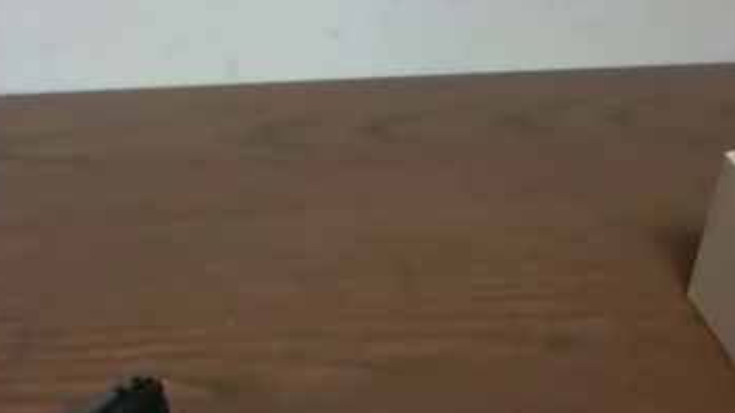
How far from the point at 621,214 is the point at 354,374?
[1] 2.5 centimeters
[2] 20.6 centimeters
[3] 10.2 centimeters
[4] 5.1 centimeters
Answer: [2]
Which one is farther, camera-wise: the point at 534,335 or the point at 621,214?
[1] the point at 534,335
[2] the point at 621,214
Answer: [2]
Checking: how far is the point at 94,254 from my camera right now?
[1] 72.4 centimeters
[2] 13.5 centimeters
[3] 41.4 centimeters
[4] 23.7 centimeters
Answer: [3]
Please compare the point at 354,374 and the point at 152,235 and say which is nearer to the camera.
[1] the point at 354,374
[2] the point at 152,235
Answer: [1]
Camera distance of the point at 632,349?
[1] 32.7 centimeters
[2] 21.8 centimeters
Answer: [1]
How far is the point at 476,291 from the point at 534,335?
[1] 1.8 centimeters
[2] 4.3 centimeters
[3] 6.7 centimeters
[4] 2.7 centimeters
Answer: [2]
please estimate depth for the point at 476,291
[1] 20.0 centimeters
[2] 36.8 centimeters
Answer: [2]
